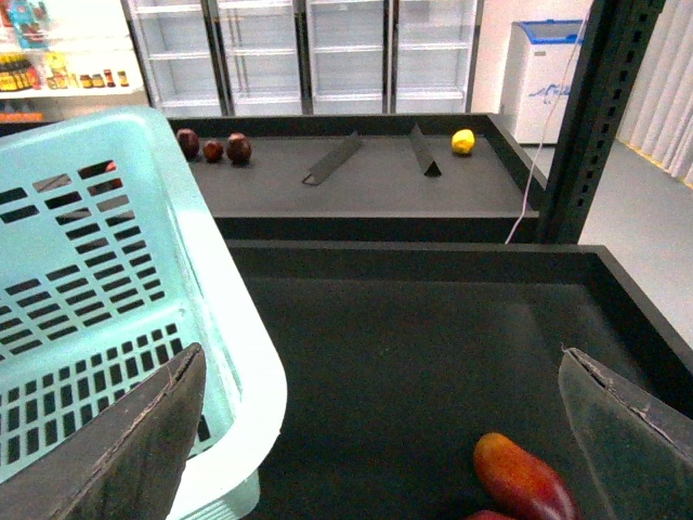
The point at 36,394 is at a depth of 36.7 cm.
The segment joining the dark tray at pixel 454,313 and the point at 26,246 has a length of 60.2 cm.
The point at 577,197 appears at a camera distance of 73.4 cm.
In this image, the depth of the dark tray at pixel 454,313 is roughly 73.7 cm.
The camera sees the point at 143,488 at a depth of 7.4 cm.
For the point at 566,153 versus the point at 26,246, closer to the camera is the point at 26,246.
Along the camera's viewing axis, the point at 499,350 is 66.4 cm out.
